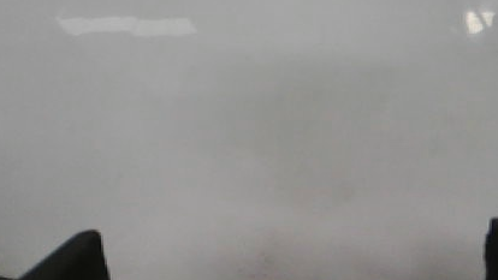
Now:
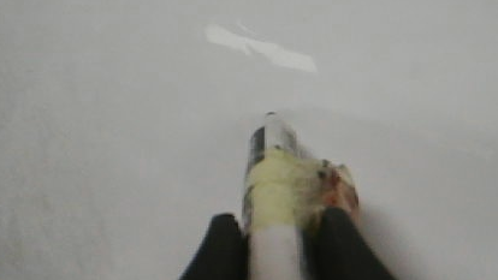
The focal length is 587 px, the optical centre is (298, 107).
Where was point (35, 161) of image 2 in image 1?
out of view
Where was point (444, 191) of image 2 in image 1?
out of view
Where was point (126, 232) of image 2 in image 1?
out of view
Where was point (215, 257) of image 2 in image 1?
on the gripper
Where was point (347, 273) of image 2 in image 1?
on the gripper
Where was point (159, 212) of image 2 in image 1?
out of view
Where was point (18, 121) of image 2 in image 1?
out of view
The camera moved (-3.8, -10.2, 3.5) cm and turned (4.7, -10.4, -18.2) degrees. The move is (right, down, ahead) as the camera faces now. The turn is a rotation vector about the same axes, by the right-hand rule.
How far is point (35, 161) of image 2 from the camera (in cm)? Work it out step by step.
In image 1: out of view, so can't triangulate
Depth ≈ 30.2 cm
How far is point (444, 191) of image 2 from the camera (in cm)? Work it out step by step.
In image 1: out of view, so can't triangulate
Depth ≈ 18.0 cm
